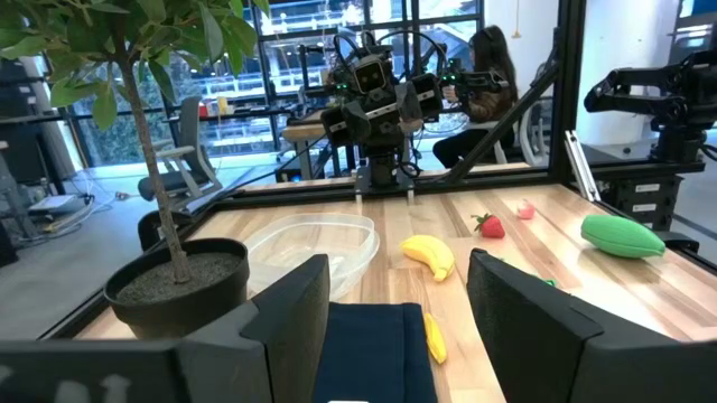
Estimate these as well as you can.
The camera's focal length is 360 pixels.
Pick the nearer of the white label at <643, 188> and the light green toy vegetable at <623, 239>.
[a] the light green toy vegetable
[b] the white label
a

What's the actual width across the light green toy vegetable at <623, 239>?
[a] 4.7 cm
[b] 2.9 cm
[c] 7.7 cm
a

